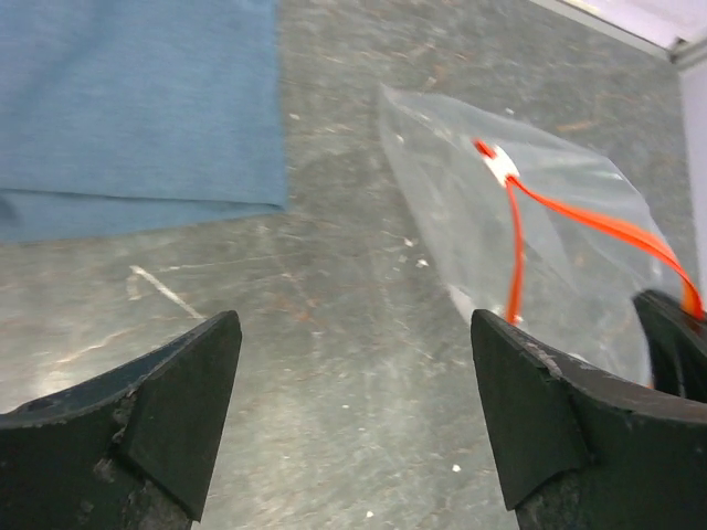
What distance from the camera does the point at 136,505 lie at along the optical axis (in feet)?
0.264

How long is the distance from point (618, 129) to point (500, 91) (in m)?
0.214

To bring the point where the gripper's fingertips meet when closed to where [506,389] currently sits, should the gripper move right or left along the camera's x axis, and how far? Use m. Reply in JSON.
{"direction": "right", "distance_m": 0.041}

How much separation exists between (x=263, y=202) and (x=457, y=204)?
209 millimetres

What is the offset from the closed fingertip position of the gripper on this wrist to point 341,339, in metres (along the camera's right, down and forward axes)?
(-0.014, 0.047, 0.232)

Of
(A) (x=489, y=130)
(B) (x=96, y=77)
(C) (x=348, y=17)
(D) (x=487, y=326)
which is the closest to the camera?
(D) (x=487, y=326)

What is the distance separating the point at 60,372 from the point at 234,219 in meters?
0.163

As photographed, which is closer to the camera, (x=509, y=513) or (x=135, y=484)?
(x=135, y=484)

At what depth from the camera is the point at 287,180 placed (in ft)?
1.236

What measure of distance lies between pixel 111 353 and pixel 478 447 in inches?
13.55

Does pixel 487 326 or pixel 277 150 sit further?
pixel 277 150

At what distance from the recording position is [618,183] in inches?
22.76

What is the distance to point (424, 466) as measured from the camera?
402 millimetres

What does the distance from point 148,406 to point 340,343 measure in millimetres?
299

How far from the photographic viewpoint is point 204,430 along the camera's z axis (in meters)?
0.115

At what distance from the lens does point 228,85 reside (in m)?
0.353

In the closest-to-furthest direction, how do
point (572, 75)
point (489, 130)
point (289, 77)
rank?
point (289, 77)
point (489, 130)
point (572, 75)

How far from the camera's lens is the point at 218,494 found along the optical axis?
324mm

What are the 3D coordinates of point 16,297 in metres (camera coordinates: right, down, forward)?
(-0.230, 0.022, 0.285)

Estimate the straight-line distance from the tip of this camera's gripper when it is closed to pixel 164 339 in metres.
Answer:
0.227

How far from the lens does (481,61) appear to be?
49.5 cm

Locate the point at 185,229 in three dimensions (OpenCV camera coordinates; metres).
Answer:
(-0.137, -0.028, 0.335)

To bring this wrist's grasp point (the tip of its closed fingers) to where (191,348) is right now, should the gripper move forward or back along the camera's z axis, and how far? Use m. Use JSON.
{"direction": "back", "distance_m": 0.040}

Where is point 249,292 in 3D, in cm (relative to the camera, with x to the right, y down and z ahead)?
(-9.1, 2.3, 35.1)

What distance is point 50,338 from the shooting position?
290 millimetres

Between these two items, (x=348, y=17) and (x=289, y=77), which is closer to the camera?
(x=289, y=77)

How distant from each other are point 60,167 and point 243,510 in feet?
0.930
